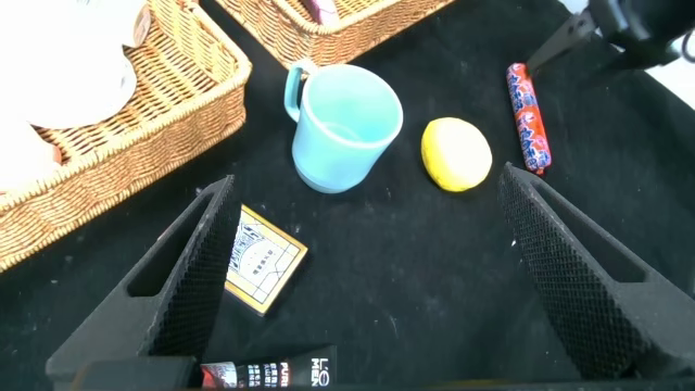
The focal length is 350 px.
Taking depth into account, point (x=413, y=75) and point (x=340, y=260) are 26.3 centimetres apart.
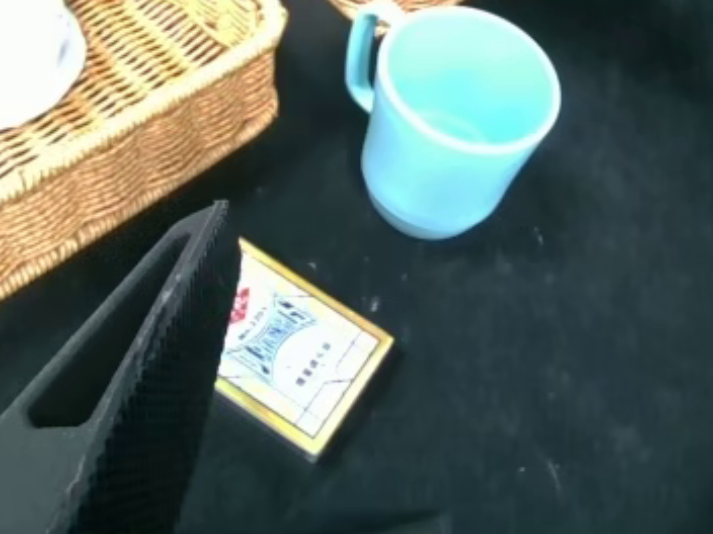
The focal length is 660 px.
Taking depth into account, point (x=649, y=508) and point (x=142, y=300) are 27.5 centimetres apart.
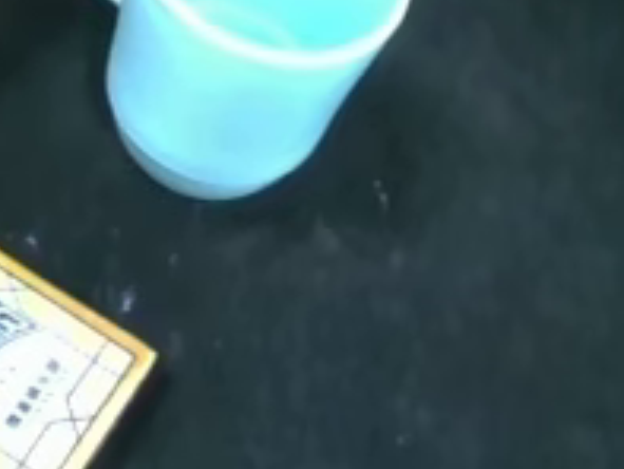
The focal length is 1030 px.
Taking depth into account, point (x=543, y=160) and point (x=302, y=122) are 13.1 centimetres apart.
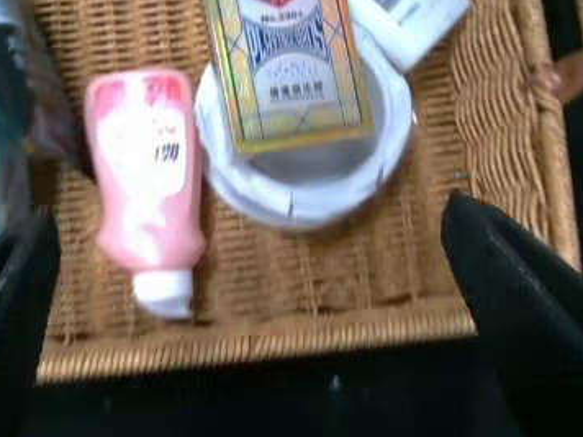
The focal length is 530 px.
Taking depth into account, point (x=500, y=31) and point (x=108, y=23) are 19.4 centimetres apart.
